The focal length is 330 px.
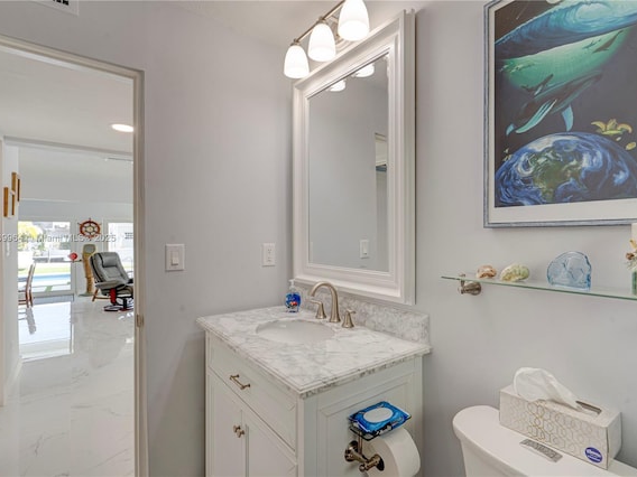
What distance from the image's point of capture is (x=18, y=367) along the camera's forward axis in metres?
3.43

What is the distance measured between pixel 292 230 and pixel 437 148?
3.26 ft

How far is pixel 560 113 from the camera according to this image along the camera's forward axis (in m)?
0.88

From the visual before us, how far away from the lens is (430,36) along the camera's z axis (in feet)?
3.98

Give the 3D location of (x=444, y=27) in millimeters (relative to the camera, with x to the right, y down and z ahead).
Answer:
(448, -748, 1164)

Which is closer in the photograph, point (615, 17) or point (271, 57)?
point (615, 17)

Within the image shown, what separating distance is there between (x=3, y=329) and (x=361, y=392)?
318 cm

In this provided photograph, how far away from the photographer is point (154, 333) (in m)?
1.56

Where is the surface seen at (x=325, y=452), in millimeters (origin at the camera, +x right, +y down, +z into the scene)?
(22, 607, 944)

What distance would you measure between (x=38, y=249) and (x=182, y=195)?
806cm

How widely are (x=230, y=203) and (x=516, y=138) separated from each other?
4.31ft

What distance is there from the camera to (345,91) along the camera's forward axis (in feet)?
5.17

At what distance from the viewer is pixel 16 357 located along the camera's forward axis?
3.40 m

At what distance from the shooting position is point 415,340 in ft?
4.08

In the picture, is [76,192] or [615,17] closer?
[615,17]

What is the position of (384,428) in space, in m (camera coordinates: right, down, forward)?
(0.19, 0.54, 0.94)

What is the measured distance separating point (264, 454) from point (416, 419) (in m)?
0.55

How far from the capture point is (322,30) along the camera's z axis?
142 cm

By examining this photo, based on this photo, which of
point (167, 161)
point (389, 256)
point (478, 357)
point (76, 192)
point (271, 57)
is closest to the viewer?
point (478, 357)

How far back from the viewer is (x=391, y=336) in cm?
131

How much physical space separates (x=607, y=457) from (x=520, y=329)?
335 millimetres

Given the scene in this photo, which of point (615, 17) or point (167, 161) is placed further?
point (167, 161)

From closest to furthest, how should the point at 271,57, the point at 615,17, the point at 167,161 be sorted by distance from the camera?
the point at 615,17
the point at 167,161
the point at 271,57
